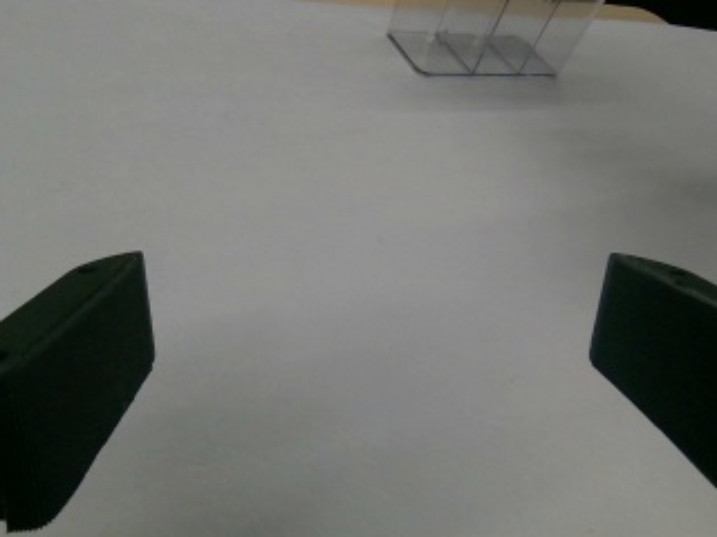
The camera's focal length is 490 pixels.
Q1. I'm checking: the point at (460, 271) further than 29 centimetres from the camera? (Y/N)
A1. N

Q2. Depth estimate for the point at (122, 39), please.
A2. 26.1 centimetres

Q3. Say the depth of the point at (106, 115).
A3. 22.1 centimetres

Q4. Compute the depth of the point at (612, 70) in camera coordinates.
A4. 41.6 centimetres

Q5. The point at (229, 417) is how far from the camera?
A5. 15.2 centimetres

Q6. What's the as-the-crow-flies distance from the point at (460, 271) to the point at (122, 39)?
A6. 22.2 centimetres

